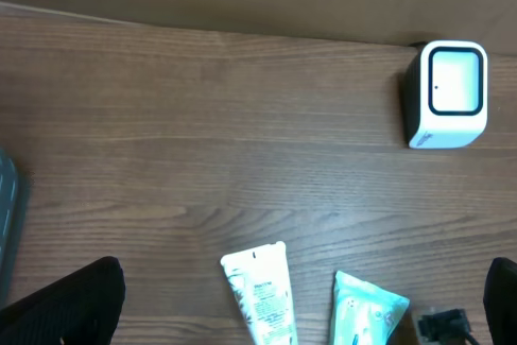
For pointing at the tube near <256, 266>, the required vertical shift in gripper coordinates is down.
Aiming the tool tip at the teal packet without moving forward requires 8.0 cm to the right and 25.4 cm down.
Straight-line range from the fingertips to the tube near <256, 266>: 30.7 cm.
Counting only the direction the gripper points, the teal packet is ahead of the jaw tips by 20.0 cm.
